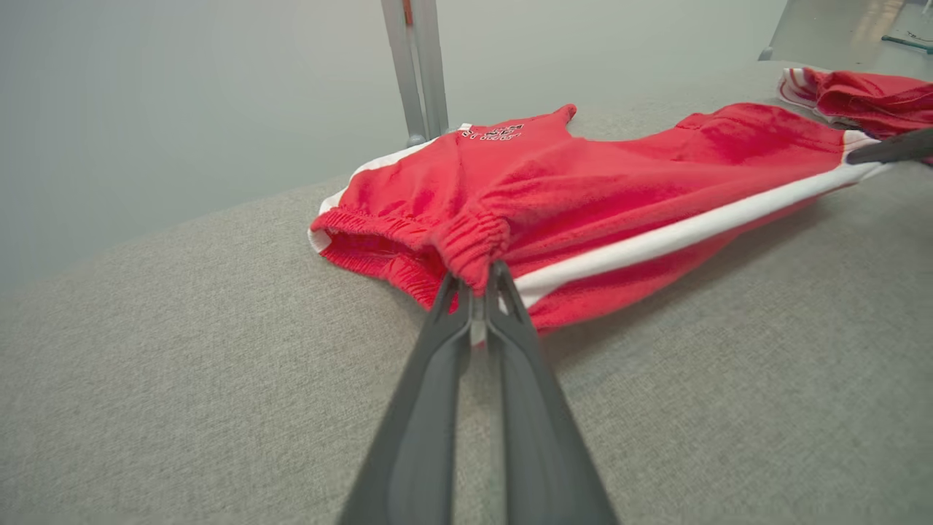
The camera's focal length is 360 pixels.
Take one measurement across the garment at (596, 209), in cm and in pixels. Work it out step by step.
Real size ≈ 35.1 cm
Edge pixels: (329, 259), (844, 164)
Size in pixels = √((844 − 329)² + (259 − 164)²) = 524 px
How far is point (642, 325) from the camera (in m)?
0.188
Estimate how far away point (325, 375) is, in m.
0.181
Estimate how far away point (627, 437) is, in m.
0.153
